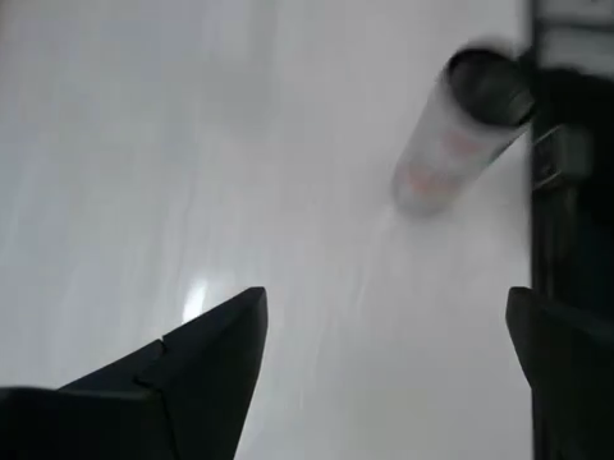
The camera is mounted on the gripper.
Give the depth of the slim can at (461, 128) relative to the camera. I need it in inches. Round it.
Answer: 8in
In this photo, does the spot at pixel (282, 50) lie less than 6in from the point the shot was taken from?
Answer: no
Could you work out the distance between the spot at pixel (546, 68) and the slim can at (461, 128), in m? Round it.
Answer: 0.26m
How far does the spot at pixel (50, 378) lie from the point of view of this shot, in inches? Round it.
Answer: 13in
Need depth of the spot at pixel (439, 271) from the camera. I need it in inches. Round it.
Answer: 13in
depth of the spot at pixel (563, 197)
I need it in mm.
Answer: 317mm
